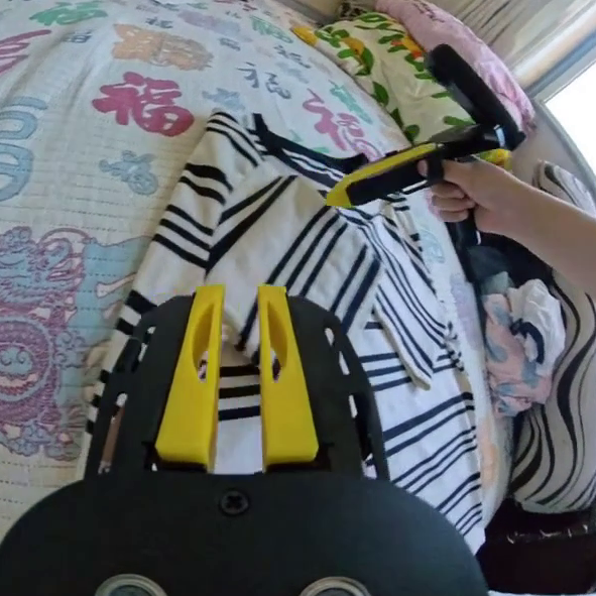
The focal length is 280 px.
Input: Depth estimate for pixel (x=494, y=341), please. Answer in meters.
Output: 0.58 meters
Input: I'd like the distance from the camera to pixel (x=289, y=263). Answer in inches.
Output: 11 inches
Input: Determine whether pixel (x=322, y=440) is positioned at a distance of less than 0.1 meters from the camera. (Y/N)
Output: Y
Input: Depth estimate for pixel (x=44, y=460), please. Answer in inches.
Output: 5 inches
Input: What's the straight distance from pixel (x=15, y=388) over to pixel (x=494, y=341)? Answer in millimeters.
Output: 792 millimeters
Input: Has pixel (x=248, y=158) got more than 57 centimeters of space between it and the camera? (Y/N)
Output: N
